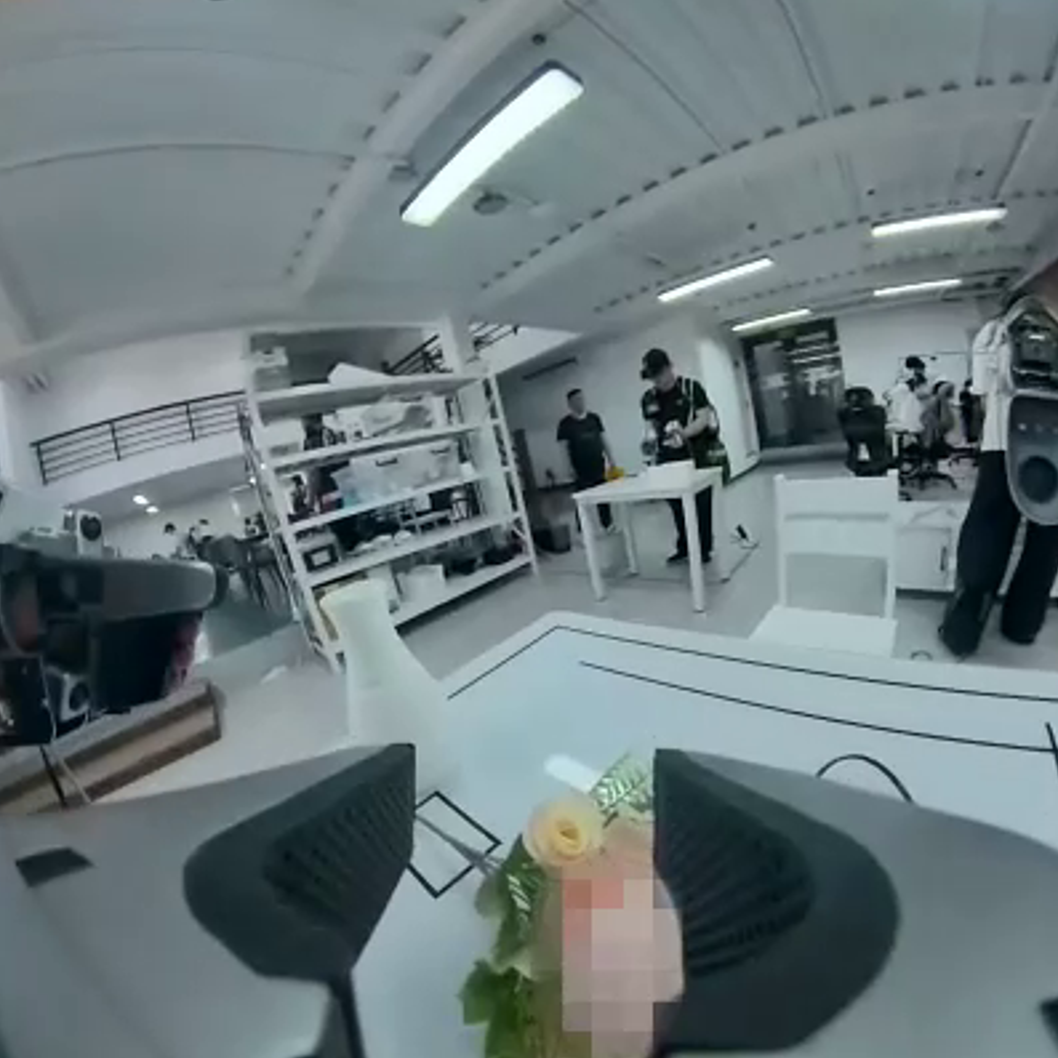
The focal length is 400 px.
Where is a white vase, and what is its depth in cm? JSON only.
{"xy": [395, 702], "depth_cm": 33.4}
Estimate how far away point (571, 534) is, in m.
4.452
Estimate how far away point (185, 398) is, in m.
5.160
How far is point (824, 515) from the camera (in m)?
1.049
